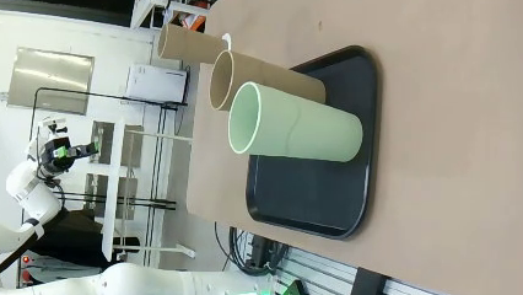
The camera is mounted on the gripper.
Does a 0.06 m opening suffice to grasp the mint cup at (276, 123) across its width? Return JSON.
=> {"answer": false}
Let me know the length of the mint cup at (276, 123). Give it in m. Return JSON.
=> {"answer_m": 0.171}
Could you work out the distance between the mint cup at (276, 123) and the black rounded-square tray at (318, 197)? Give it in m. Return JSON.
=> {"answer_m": 0.185}
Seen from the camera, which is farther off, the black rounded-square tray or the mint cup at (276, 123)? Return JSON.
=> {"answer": "black rounded-square tray"}
